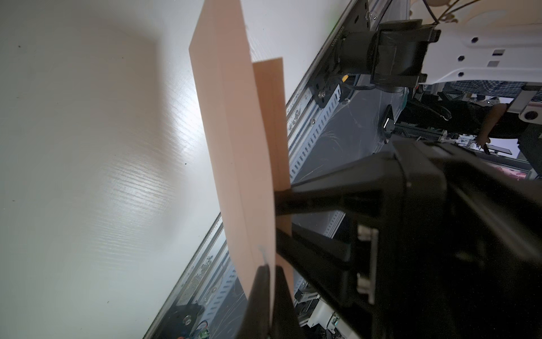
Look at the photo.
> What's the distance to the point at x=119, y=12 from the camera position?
about 6.0 inches
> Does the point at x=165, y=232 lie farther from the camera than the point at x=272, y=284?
yes
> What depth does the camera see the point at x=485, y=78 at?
about 9.3 inches
